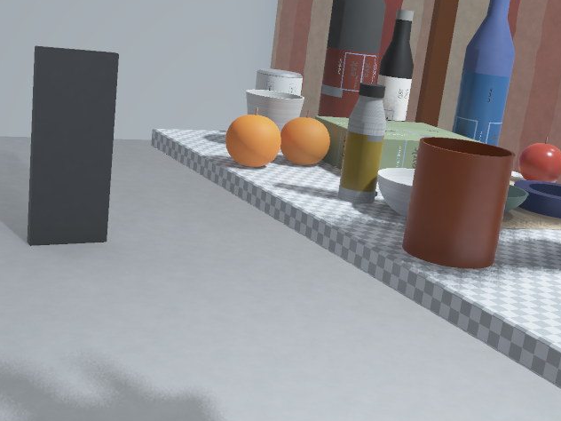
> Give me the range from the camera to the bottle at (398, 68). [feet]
The depth is 4.5 feet.
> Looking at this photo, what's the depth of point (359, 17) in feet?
I'd estimate 4.1 feet.
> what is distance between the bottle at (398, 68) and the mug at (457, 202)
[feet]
2.3 feet
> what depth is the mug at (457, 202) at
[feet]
I'd estimate 2.3 feet.
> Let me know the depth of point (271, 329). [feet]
8.9 feet from the camera.
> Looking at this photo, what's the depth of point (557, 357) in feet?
It's about 1.8 feet away.
